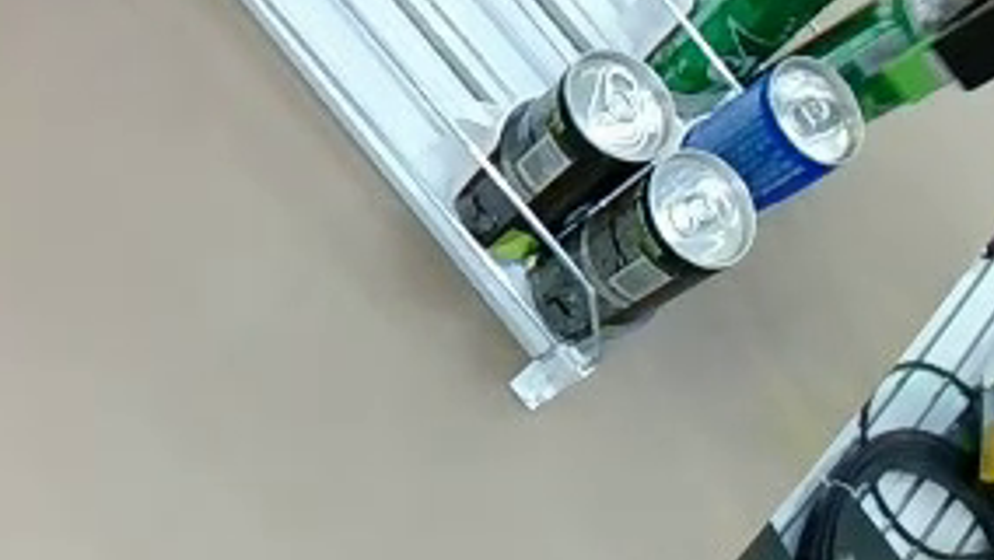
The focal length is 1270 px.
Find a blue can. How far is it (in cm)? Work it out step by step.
Pixel: (789, 127)
Opposite edges: (748, 89), (818, 181)
Size in the image = √((818 − 748)² + (181 − 89)²) = 116 px
Real size ≈ 5.0 cm
Distance = focal length × real size / size in the image = 1270 × 5.0 / 116 = 54.7 cm
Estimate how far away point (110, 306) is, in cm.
53.5
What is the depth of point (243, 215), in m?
0.571
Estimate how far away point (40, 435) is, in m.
0.506
